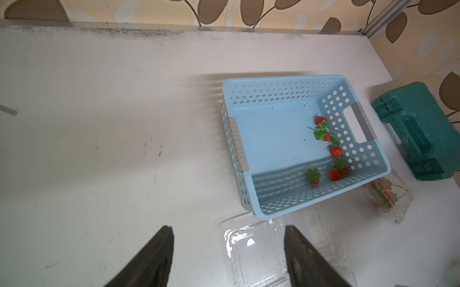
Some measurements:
gripper has to go right for the light blue perforated basket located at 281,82?
=> yes
wrist view, how much up or down to line the jaws with the light blue perforated basket? Reply in plain English.
=> Approximately 1.8 inches up.
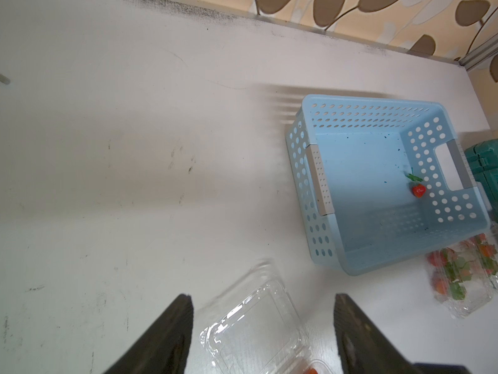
gripper has to go right for the blue basket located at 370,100?
=> yes
wrist view, how much up or down to line the jaws with the blue basket? Reply in plain English.
=> Approximately 2.1 inches up.
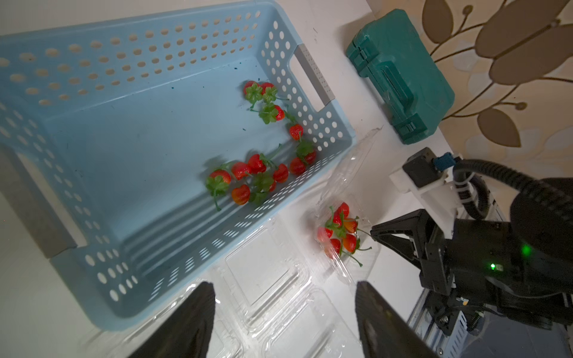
gripper has to go right for the light blue basket located at 124,33?
=> no
wrist view, how much up or down to line the jaws with the light blue basket located at 124,33? Reply in plain English.
=> Approximately 4.5 inches up.
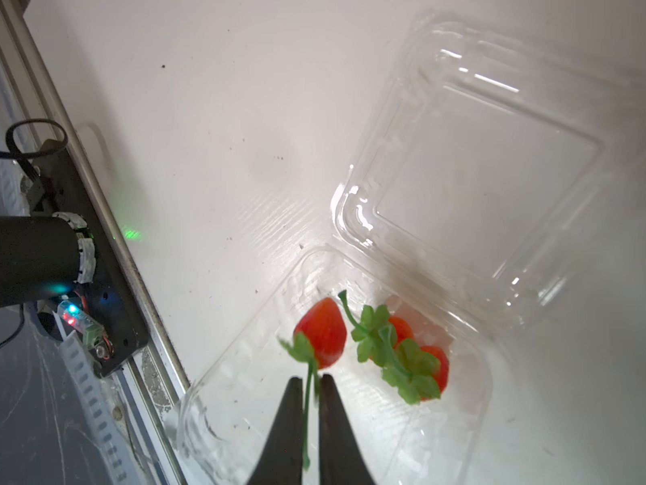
wrist view, how much up or down to line the jaws with the red strawberry located at 323,332? Reply in plain English.
=> Approximately 0.3 inches up.
